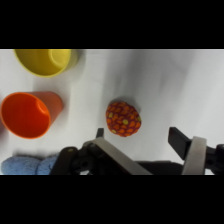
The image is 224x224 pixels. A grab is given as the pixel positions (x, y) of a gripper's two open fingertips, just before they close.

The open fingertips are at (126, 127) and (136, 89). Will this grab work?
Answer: No

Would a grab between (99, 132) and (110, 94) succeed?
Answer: No

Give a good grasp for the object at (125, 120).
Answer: [[119, 137], [125, 100]]

